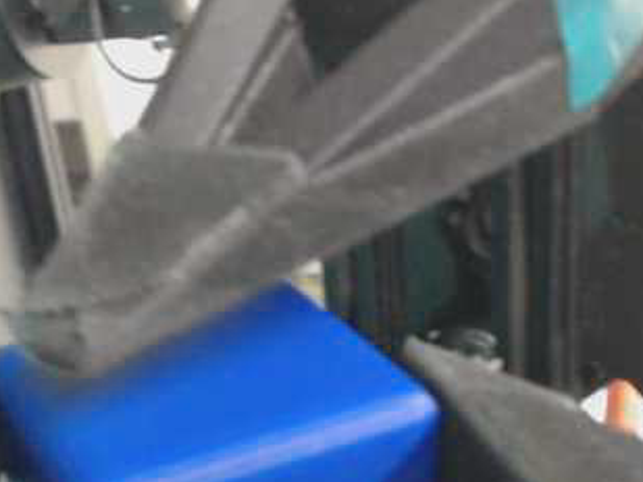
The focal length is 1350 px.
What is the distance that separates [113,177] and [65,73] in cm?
44.4

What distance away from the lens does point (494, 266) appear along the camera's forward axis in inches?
8.43

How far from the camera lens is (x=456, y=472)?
128 millimetres

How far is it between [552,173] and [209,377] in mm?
85

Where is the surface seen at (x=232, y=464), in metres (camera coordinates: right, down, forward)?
(-0.008, 0.021, 0.126)

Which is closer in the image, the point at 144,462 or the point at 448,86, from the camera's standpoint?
the point at 144,462

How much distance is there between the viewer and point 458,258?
0.729ft

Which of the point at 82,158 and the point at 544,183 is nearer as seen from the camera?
the point at 544,183

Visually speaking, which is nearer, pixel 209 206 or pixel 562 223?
pixel 209 206

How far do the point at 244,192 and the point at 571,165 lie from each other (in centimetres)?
8.2

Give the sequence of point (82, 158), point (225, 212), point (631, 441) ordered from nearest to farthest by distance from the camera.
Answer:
point (631, 441)
point (225, 212)
point (82, 158)

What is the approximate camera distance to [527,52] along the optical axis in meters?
0.157

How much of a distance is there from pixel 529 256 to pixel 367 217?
71 mm

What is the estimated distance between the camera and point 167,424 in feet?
0.427

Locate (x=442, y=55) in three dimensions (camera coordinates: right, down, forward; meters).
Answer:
(0.013, -0.020, 0.151)

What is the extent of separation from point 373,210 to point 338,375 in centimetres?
2.0

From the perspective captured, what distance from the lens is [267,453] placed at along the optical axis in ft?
0.417

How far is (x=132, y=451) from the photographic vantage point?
0.126 m

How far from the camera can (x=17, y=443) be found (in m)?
0.135

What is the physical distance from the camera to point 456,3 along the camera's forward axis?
15.7 centimetres

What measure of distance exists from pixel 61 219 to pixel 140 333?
0.606 metres

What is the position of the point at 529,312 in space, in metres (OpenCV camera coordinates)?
(0.033, 0.011, 0.216)

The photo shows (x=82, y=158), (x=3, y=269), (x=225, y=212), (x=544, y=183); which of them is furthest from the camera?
(x=82, y=158)
